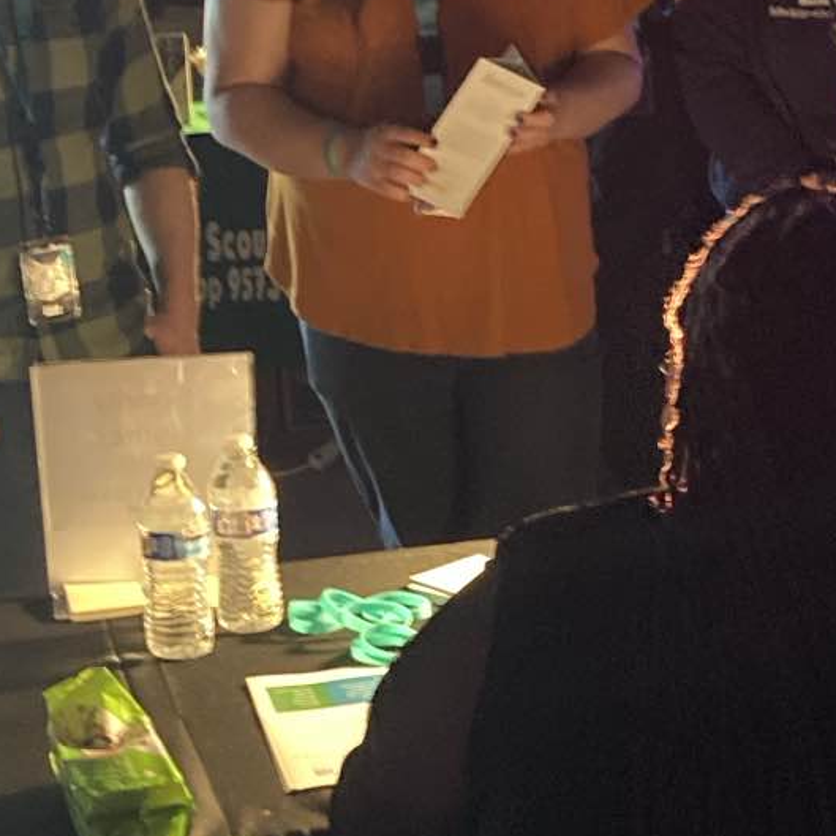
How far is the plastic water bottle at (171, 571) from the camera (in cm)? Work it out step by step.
Edges: (172, 456), (184, 662)
Physical size: about 18.5 cm
Size in pixels = sqrt((184 - 172)^2 + (662 - 456)^2) = 206 px
Focal length: about 2140 px
Depth = focal length * physical size / size in pixels = 2140 * 18.5 / 206 = 192.2 cm
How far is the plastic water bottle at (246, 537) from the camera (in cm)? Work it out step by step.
Edges: (238, 436), (254, 637)
Physical size: about 18.5 cm
Size in pixels = sqrt((254 - 238)^2 + (637 - 436)^2) = 202 px
Depth = focal length * physical size / size in pixels = 2140 * 18.5 / 202 = 196.0 cm
